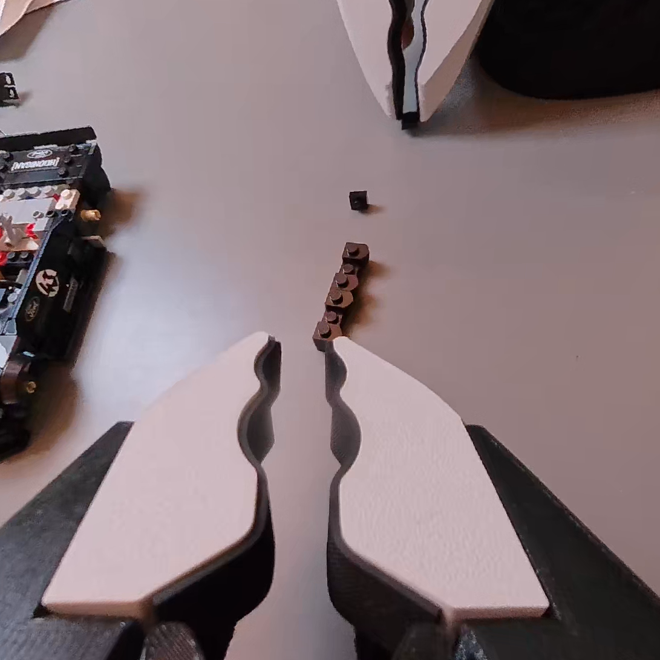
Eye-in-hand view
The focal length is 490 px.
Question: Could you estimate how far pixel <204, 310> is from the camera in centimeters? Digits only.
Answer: 22.1

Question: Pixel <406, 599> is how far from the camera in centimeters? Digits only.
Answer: 6.2

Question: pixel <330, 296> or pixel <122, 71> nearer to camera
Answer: pixel <330, 296>

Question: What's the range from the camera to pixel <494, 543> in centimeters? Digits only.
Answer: 7.0

